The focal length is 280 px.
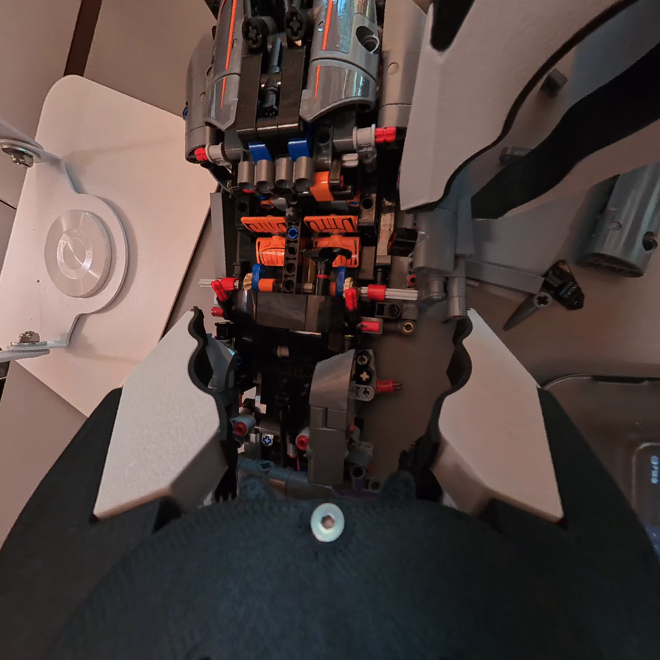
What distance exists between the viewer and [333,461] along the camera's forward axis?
111 mm

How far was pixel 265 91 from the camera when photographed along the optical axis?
10.0 cm

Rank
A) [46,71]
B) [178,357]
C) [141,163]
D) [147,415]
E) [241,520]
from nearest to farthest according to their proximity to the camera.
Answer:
[241,520]
[147,415]
[178,357]
[141,163]
[46,71]

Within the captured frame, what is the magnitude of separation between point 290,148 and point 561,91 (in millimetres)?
130

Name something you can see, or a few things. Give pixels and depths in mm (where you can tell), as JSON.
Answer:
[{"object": "clear disc", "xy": [76, 253]}, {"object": "partly built lego car model", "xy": [296, 271], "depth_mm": 127}]

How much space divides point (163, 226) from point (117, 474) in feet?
0.57

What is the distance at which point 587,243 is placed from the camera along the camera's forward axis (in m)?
0.12

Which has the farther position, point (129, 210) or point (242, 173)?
point (129, 210)

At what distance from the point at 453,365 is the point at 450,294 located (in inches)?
1.22

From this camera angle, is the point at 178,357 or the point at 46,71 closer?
the point at 178,357

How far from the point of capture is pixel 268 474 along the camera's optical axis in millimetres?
120

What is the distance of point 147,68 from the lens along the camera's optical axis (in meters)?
0.19

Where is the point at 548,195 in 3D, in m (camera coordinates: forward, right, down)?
(0.084, 0.066, -0.041)

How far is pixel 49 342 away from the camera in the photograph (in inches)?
8.15

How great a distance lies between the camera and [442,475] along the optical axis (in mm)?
68

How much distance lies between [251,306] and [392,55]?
0.11 m

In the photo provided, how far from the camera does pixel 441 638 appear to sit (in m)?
0.04

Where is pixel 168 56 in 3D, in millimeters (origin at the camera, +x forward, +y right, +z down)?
(182, -106, -180)
